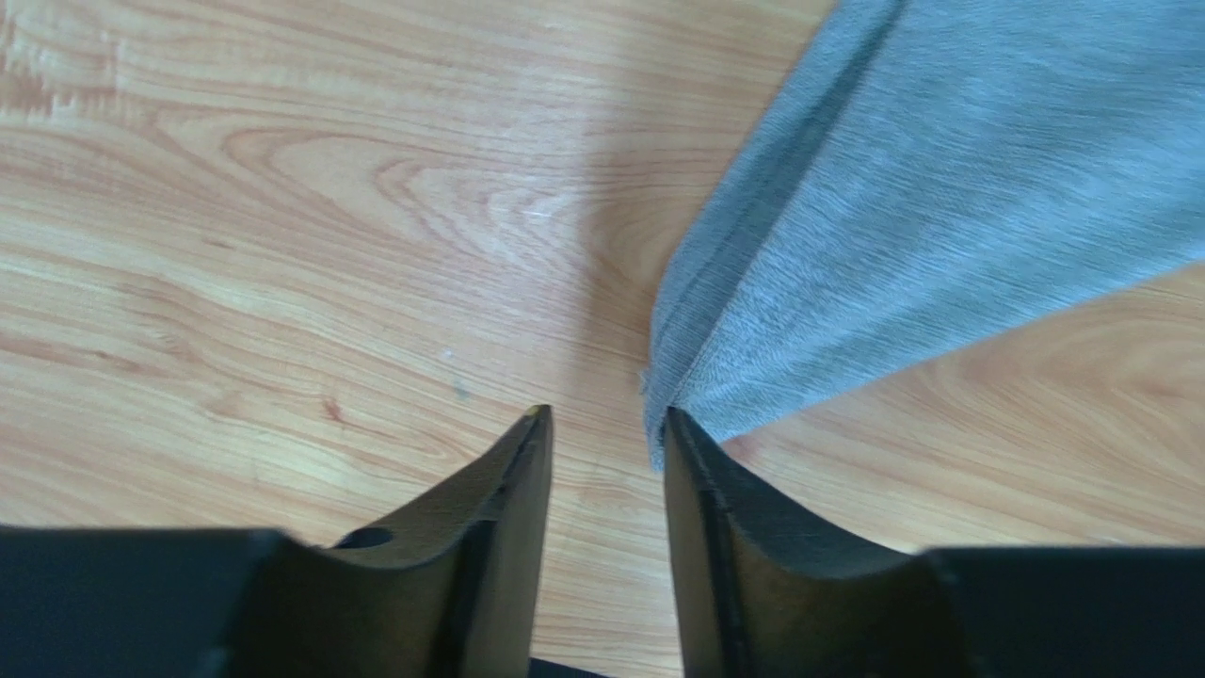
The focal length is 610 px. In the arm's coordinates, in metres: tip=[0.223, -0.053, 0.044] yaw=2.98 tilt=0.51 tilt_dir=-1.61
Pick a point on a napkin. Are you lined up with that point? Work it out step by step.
Napkin: at (920, 212)
Spot straight below the gripper: (618, 358)
Error right in the picture ≈ 0.082 m
Error up in the picture ≈ 0.047 m
Picture right, in the arm's axes = (cos(yaw), sin(yaw)) = (cos(2.98), sin(2.98)) = (-0.987, 0.161)
Picture up, in the arm's axes = (-sin(yaw), cos(yaw)) = (-0.161, -0.987)
Move = error right · picture right + error up · picture up = 0.082 · (-0.987, 0.161) + 0.047 · (-0.161, -0.987) = (-0.089, -0.033) m
Goal = tip + move = (0.223, -0.053) + (-0.089, -0.033) = (0.134, -0.086) m
Length of the move = √((-0.089)² + (-0.033)²) = 0.095 m
Lined up (within 0.02 m)? 0.095 ≥ 0.02, so no
